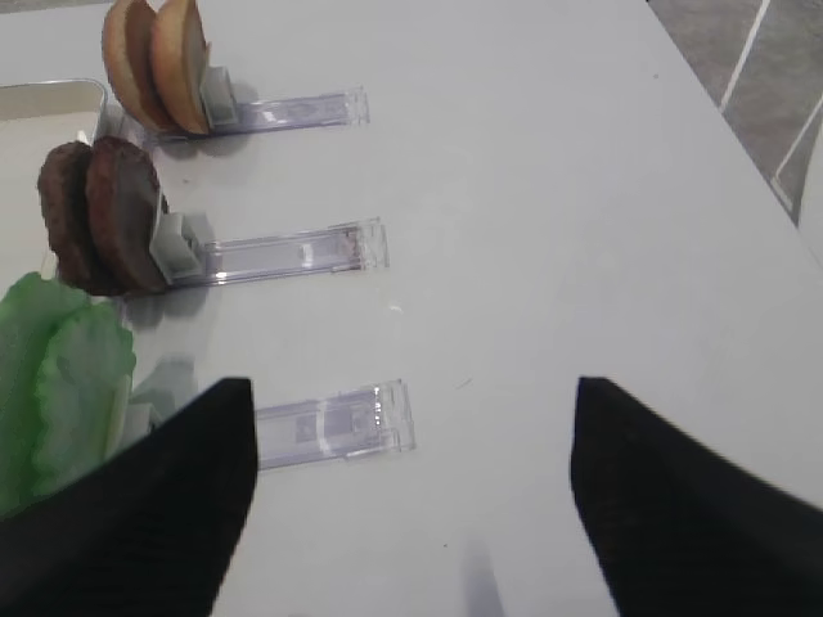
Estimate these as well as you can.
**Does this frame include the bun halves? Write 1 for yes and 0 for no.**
1

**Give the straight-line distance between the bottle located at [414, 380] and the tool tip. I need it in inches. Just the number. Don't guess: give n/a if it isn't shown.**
n/a

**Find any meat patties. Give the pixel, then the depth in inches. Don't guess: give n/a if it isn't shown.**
[97, 212], 12.8 inches

